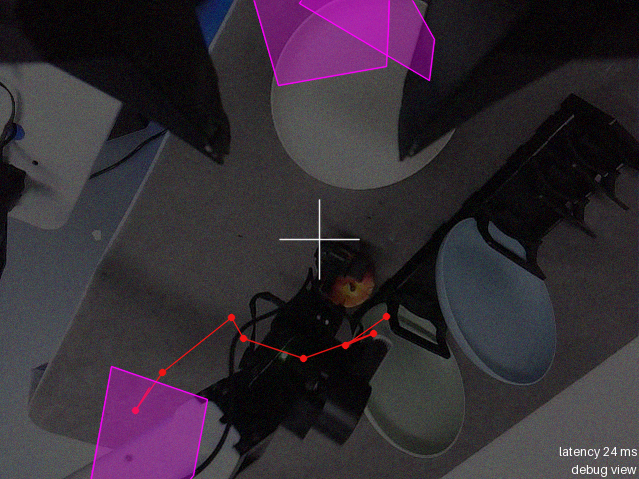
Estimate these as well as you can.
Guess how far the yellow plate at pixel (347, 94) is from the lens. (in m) 0.480
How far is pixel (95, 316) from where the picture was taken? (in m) 0.636
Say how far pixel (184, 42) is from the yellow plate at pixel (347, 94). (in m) 0.399
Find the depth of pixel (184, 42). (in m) 0.102
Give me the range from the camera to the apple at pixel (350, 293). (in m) 0.561
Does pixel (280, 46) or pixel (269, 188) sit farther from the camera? pixel (269, 188)
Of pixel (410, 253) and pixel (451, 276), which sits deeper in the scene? pixel (410, 253)
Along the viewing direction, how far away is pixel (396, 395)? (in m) 0.593
